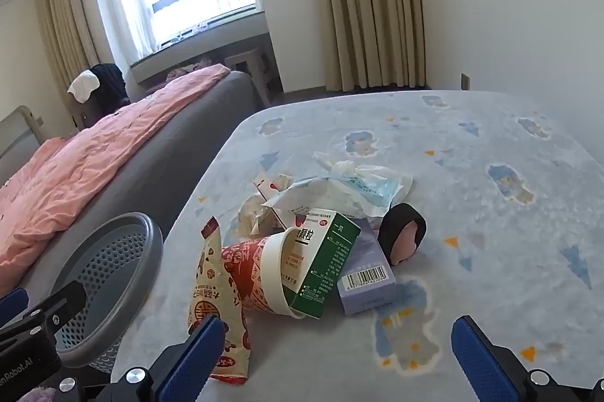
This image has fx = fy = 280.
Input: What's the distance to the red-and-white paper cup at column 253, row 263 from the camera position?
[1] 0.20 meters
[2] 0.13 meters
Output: 1
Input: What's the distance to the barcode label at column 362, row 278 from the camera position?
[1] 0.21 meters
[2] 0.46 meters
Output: 1
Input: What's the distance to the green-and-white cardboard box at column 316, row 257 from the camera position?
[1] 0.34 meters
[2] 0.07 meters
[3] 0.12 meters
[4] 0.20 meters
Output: 4
